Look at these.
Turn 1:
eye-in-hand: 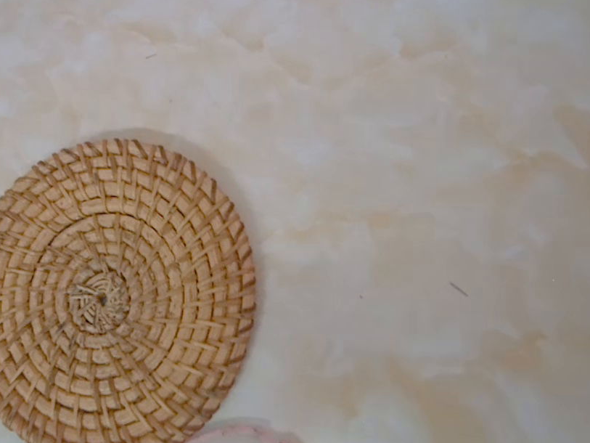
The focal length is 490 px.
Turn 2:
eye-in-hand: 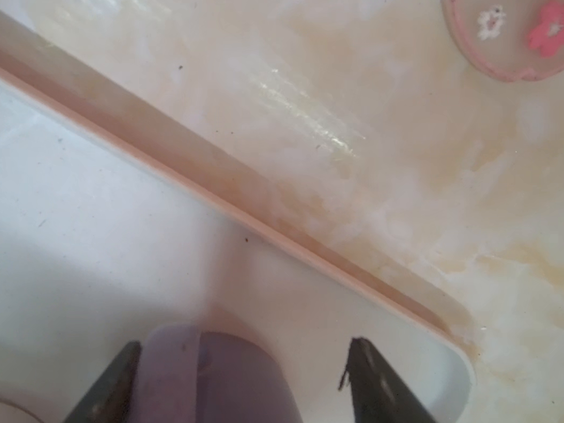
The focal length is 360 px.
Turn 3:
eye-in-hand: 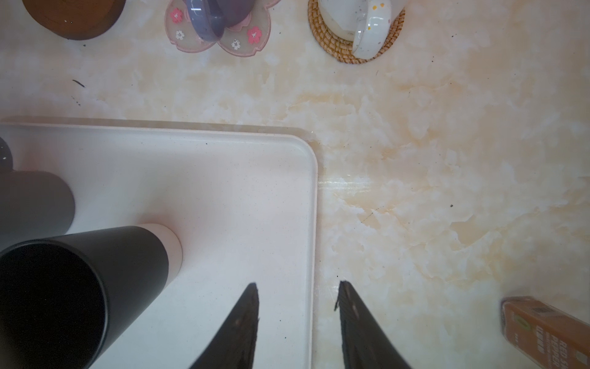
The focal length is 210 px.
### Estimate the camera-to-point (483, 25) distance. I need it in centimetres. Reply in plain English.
I'd estimate 23.6 cm.

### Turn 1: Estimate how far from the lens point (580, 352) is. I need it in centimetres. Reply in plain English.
It's roughly 16.8 cm from the lens.

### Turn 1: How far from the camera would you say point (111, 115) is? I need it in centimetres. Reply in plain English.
It's about 18.8 cm away.

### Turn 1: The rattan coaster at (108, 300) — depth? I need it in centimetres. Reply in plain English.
Close to 16.0 cm.

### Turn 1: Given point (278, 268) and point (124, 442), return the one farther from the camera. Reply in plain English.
point (278, 268)

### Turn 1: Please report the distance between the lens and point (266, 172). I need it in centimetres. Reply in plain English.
18.3 cm, roughly.

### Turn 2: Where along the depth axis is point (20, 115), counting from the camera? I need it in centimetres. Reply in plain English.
Somewhere near 10.4 cm.

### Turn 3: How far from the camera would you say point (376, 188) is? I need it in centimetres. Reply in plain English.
23.4 cm or so.

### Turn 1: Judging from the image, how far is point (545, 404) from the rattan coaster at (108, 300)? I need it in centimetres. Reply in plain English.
Best guess: 14.1 cm.

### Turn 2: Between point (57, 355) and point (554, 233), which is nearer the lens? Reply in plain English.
Point (57, 355), by the look of it.

